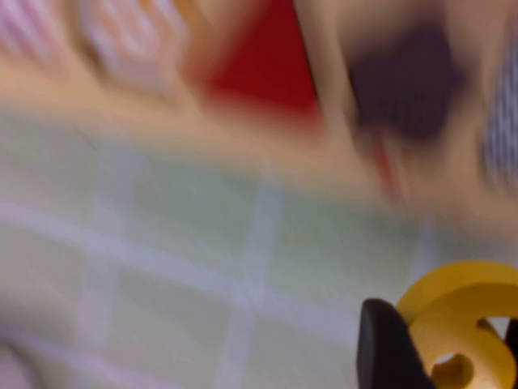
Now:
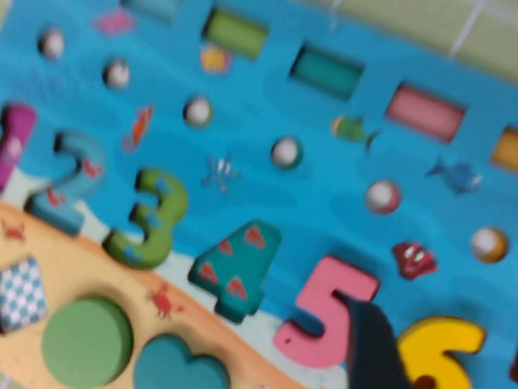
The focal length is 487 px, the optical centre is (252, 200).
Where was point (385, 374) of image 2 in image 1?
on the gripper
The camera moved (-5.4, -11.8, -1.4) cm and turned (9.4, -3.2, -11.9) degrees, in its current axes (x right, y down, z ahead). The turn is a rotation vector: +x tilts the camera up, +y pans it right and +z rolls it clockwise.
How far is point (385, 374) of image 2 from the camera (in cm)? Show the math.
Match in image 1: it moves with the camera, so can't triangulate
Estimated depth ≈ 8.1 cm
